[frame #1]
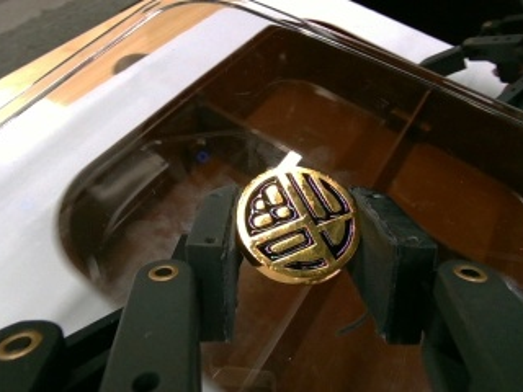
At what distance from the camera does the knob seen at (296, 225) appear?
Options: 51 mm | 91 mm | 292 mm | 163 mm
91 mm
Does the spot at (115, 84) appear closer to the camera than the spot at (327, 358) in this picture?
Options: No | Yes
No
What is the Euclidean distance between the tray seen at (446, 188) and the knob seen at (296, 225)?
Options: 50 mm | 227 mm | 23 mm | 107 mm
227 mm
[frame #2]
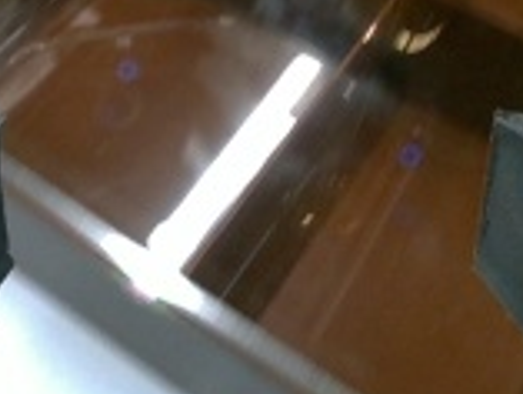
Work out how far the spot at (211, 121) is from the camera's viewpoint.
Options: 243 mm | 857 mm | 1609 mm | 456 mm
243 mm
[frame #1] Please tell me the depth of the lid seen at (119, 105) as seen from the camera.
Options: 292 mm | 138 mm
292 mm
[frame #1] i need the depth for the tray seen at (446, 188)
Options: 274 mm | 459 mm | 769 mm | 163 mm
274 mm
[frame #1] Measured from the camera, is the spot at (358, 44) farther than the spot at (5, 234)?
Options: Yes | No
Yes
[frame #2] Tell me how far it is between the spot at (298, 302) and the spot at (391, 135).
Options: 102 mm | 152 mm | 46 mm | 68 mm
68 mm
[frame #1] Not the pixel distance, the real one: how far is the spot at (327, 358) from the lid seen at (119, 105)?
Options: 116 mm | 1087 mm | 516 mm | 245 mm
245 mm
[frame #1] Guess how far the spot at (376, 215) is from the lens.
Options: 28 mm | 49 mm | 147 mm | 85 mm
85 mm
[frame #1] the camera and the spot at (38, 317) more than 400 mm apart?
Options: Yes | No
No
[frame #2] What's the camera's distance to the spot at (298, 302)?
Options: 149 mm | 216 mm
216 mm
